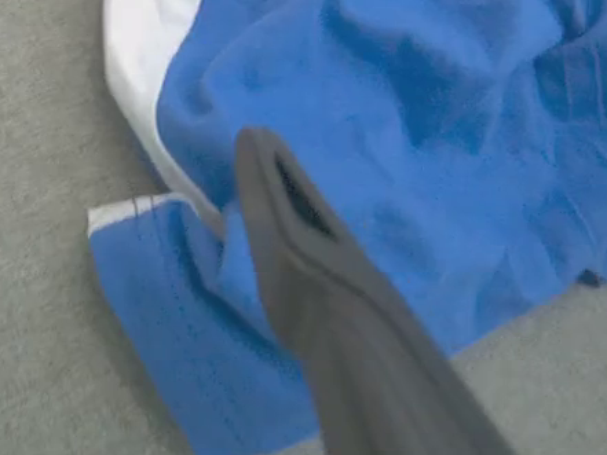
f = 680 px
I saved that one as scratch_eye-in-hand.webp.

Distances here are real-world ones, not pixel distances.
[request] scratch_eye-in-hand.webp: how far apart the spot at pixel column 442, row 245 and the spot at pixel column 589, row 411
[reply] ~0.100 m.
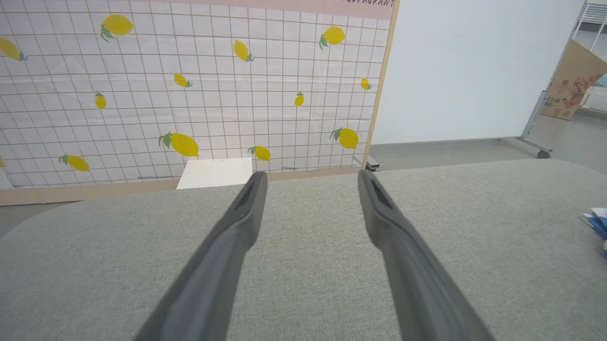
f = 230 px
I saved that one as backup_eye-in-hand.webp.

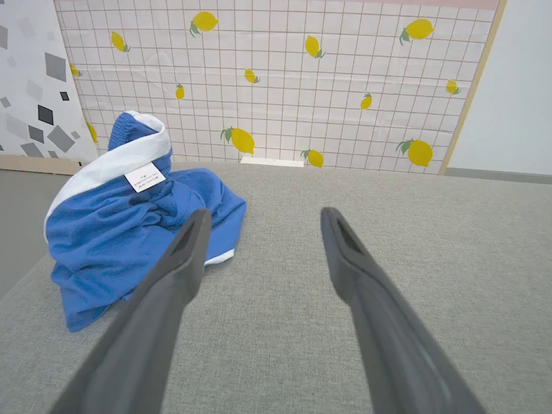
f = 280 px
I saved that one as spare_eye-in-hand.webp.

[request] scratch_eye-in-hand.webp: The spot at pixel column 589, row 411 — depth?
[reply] ~0.251 m.
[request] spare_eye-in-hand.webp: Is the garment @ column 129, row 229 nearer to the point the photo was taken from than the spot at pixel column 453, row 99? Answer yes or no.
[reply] Yes.
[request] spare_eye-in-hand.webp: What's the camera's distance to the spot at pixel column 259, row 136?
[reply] ~0.930 m.
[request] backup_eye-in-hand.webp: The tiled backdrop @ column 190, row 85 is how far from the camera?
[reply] ~0.677 m.
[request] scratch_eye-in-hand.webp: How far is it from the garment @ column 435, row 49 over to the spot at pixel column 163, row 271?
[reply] ~0.093 m.
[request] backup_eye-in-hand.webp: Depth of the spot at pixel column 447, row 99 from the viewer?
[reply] ~1.114 m.
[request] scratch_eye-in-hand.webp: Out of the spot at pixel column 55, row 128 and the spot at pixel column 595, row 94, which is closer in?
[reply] The spot at pixel column 55, row 128.
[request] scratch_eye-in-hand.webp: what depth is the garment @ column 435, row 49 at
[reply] ~0.191 m.
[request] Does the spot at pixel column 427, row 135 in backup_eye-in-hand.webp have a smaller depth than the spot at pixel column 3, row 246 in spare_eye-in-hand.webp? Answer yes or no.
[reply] No.
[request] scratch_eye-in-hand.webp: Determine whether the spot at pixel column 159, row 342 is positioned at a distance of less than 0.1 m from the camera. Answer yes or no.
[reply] No.
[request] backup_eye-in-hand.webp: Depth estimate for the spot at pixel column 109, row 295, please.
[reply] ~0.188 m.
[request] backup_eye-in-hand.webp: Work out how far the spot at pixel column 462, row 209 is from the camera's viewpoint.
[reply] ~0.306 m.
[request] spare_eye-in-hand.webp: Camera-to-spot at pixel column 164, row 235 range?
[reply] ~0.251 m.
